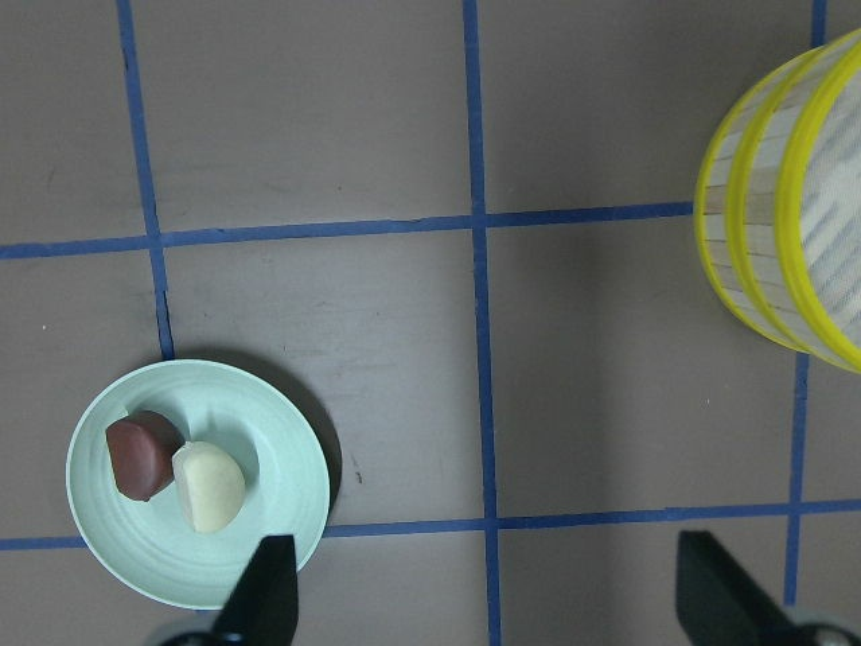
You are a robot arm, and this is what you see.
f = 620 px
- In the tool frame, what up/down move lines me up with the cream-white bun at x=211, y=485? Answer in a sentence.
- The up/down move of the end effector in its own frame that lines it up with the cream-white bun at x=211, y=485 is 8.8 cm down.
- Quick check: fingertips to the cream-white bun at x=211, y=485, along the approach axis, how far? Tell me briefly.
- 28.0 cm along the approach axis.
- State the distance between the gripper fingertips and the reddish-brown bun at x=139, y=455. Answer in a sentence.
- The reddish-brown bun at x=139, y=455 is 37.0 cm away.
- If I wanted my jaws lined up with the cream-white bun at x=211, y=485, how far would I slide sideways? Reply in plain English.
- 17.3 cm left to line up with the cream-white bun at x=211, y=485.
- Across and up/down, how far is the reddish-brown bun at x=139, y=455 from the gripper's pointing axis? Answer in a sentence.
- To line the gripper up with the reddish-brown bun at x=139, y=455 in its own frame, it should move 22.6 cm left and 6.7 cm down.
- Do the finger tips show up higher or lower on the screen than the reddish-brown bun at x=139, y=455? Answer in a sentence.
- The finger tips are lower in the picture.
